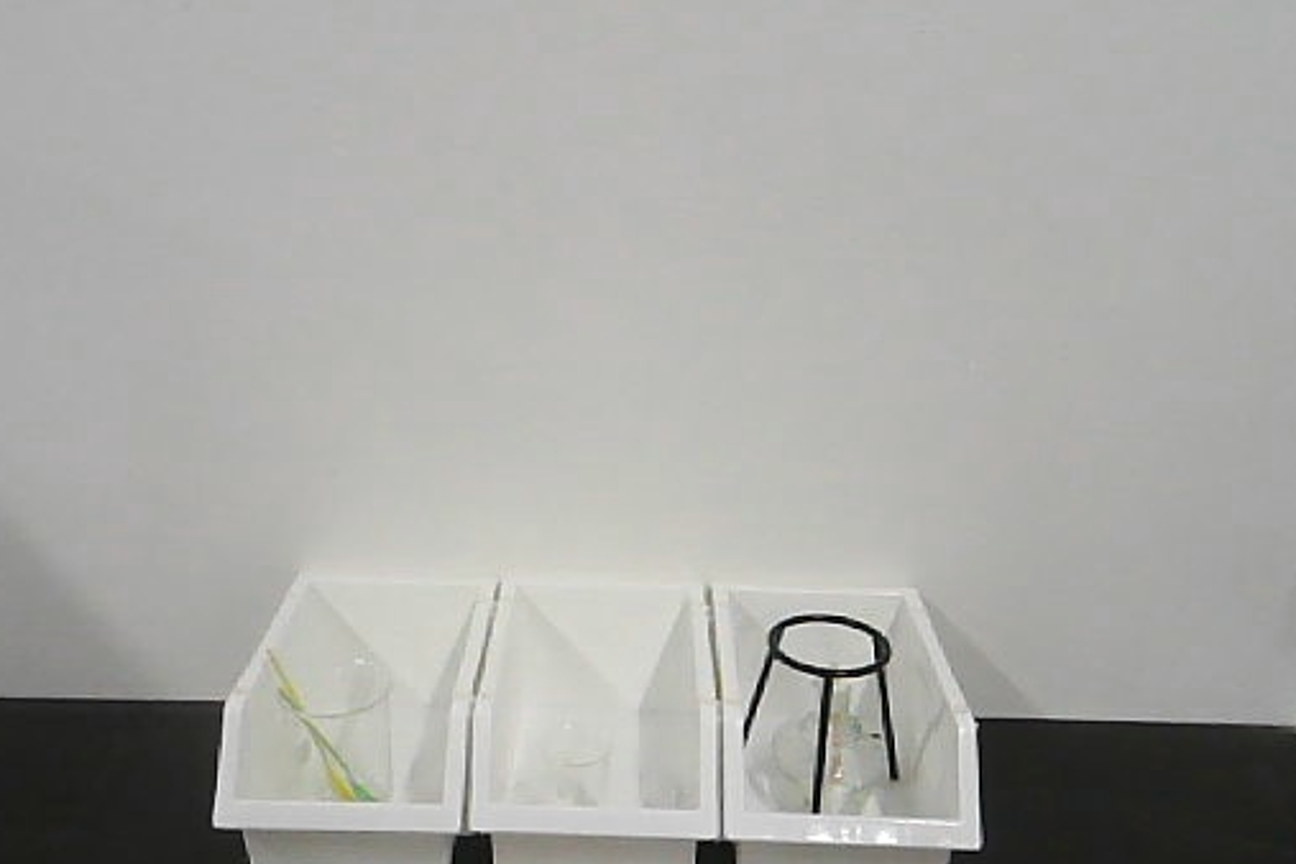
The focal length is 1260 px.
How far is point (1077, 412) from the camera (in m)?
0.898
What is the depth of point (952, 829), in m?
0.767
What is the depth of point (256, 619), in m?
0.982
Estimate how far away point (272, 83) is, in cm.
82.5
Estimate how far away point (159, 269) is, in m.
0.880
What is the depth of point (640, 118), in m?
0.823
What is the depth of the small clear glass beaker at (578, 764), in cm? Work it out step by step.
Edge pixels: (543, 764), (612, 764)
Real span ≈ 5.0 cm
Span in the image = 612 − 543 = 69 px
Distance from the camera = focal length × real span / span in the image = 1260 × 5.0 / 69 = 91.3 cm
